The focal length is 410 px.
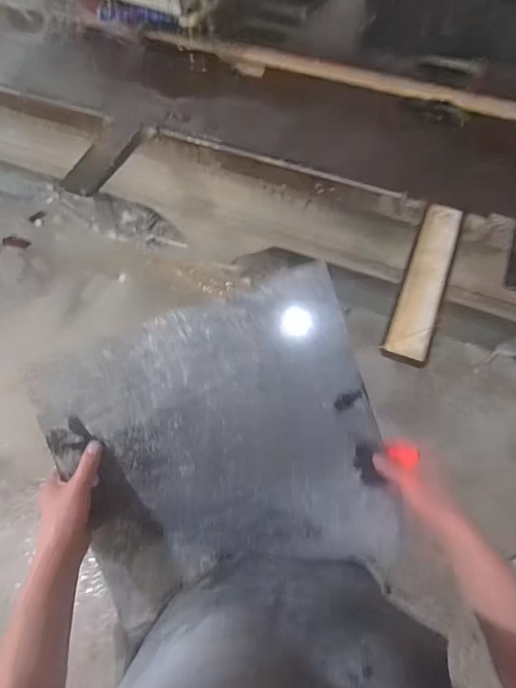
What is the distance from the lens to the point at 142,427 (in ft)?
1.76

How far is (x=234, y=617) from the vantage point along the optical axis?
31.1cm

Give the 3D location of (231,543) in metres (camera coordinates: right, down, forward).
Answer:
(-0.036, 0.270, 0.555)

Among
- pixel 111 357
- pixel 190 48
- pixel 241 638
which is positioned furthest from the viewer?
pixel 190 48

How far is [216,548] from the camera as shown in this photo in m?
0.56

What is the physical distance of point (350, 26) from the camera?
1.25 metres

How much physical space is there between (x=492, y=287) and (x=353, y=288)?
1.558 feet

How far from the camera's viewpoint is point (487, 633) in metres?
0.44

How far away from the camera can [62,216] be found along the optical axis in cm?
199.5

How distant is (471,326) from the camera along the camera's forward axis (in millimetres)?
1576

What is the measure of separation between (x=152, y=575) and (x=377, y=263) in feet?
3.60

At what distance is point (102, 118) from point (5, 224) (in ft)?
3.41

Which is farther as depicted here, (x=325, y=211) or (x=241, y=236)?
(x=241, y=236)

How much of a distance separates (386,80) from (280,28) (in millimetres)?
384

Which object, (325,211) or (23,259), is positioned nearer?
(325,211)

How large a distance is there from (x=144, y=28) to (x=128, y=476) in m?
1.24

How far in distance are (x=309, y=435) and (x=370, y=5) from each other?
4.401 feet

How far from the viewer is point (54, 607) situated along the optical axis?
0.42 meters

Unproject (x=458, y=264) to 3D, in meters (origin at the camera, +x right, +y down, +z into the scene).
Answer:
(0.633, -0.252, 1.298)

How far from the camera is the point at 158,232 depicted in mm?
1938

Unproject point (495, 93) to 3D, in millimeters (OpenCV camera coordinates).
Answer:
(637, -675, 1104)

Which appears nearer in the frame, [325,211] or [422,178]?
[422,178]

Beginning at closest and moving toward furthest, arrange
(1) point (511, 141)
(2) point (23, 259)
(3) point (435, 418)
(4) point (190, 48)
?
(1) point (511, 141)
(4) point (190, 48)
(3) point (435, 418)
(2) point (23, 259)
